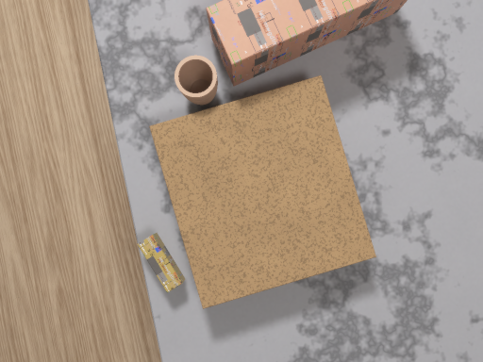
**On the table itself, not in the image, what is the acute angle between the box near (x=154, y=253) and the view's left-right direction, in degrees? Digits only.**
58

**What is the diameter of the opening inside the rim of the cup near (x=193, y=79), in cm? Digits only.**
4.0

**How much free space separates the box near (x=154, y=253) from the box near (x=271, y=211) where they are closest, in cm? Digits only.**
1.9

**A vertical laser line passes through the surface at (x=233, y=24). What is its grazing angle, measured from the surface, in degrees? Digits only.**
90

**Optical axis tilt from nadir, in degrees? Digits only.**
1

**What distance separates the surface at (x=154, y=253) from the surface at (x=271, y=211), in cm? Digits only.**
15.5

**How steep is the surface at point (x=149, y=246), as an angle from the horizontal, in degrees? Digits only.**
0

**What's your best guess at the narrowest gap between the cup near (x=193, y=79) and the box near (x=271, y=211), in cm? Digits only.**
1.1

